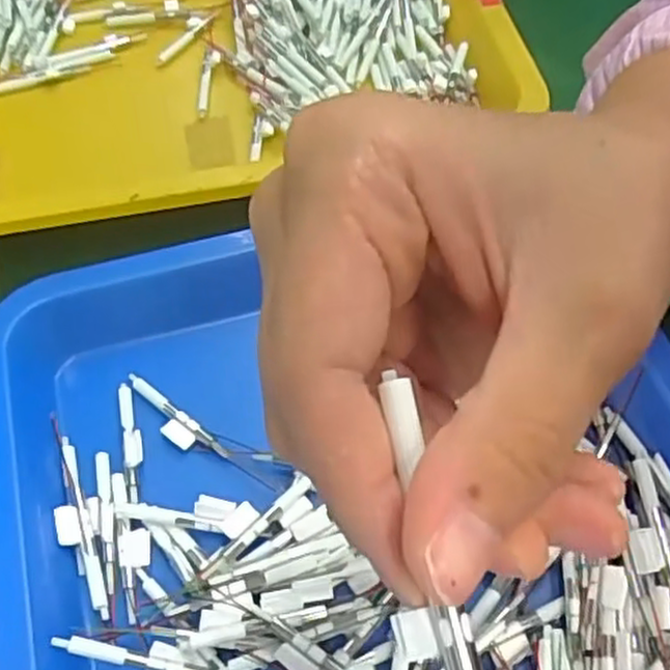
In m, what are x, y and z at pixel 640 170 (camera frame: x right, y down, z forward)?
(0.053, -0.028, 0.138)

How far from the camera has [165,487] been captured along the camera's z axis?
0.967 feet

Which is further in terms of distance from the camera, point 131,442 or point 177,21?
point 177,21

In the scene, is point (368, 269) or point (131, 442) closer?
point (368, 269)

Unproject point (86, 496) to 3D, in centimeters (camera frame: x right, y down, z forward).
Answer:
(-9.7, 6.3, 29.1)

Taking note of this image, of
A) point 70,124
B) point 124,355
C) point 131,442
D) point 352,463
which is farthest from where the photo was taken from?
point 70,124

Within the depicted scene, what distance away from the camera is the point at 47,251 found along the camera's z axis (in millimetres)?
386

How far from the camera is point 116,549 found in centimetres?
28.0

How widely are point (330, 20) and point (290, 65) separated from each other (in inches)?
1.73

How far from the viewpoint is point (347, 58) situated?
0.45 meters

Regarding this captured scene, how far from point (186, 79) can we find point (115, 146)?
6.4 centimetres

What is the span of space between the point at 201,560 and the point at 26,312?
0.13 meters

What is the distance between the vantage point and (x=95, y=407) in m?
0.32

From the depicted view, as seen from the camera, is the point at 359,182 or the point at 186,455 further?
the point at 186,455

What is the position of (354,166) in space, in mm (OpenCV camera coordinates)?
(3, -26, 123)

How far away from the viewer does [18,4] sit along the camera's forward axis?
455 mm

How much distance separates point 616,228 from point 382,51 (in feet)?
1.14

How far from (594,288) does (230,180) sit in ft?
0.86

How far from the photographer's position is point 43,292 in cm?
32.3

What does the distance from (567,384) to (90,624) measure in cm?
21.5

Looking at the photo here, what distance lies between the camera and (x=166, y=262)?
1.090 feet

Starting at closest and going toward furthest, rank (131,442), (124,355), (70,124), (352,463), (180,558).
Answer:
(352,463) < (180,558) < (131,442) < (124,355) < (70,124)

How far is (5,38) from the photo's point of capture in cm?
44.8
